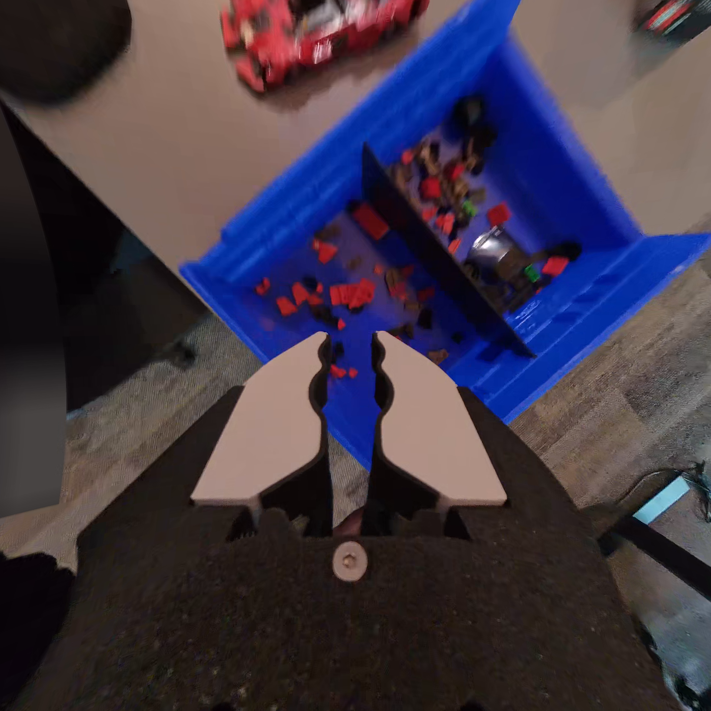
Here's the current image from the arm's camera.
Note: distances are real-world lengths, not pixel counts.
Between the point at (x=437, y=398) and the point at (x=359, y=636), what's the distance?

approximately 0.060 m

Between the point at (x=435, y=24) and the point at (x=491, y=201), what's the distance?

approximately 0.158 m

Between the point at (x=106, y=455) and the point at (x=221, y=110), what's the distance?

approximately 1.139 m

